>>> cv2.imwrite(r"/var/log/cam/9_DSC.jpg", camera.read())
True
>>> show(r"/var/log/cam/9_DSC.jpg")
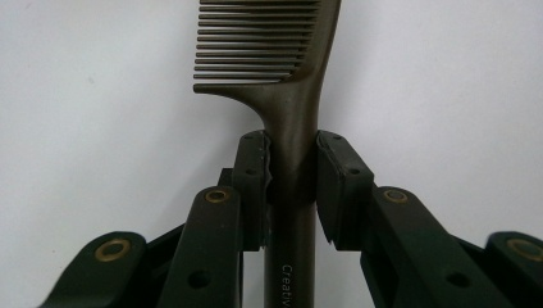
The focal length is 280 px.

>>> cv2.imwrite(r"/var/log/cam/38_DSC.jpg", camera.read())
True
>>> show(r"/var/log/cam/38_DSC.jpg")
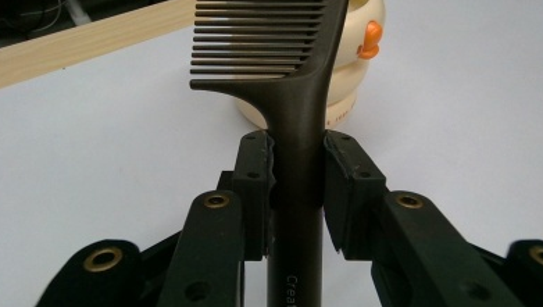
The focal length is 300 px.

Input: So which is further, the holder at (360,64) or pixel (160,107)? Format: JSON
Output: {"result": "pixel (160,107)"}
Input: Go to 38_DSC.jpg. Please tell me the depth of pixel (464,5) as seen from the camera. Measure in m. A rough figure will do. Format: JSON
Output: {"result_m": 0.39}
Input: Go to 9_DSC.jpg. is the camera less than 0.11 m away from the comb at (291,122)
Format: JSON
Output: {"result": true}
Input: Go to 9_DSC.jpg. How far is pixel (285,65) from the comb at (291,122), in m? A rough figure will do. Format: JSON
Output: {"result_m": 0.02}
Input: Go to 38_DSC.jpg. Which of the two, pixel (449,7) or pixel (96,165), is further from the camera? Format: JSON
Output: {"result": "pixel (449,7)"}
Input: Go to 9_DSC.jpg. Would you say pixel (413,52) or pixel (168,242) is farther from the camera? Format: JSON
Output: {"result": "pixel (413,52)"}
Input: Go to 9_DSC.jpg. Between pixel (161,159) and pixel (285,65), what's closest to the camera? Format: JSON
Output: {"result": "pixel (285,65)"}
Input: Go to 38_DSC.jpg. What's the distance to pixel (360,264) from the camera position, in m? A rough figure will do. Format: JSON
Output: {"result_m": 0.18}
